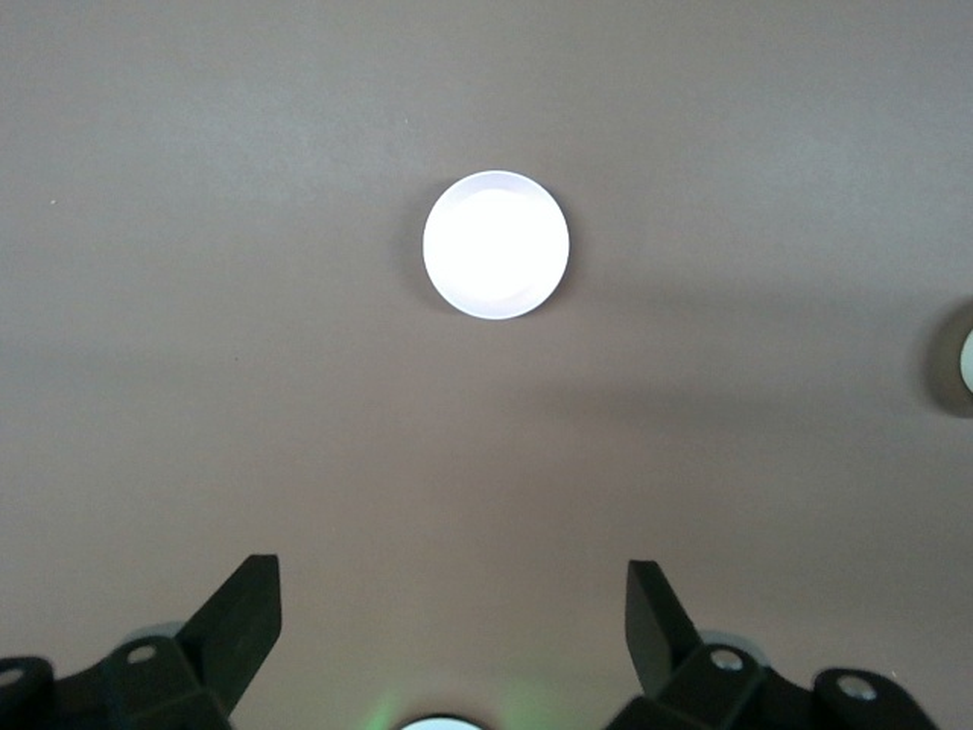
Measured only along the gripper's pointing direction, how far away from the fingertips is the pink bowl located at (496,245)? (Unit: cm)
37 cm.
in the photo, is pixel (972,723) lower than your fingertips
Yes.
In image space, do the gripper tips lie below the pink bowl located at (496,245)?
Yes.
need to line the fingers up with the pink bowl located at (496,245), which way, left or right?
Right.
